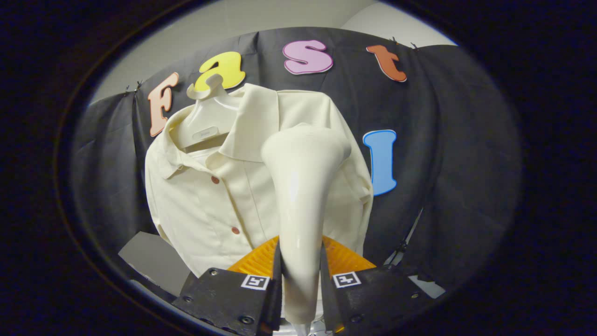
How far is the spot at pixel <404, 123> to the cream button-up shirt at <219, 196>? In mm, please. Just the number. 734
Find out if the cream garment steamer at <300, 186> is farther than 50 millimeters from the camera yes
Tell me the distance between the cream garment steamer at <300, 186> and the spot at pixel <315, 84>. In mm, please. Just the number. 547
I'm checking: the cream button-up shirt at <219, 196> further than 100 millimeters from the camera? yes
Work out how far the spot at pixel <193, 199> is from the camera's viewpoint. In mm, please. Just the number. 207
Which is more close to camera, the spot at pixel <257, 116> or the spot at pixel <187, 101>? spot at pixel <257, 116>
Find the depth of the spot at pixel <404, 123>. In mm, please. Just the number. 540
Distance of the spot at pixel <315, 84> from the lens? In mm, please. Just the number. 484
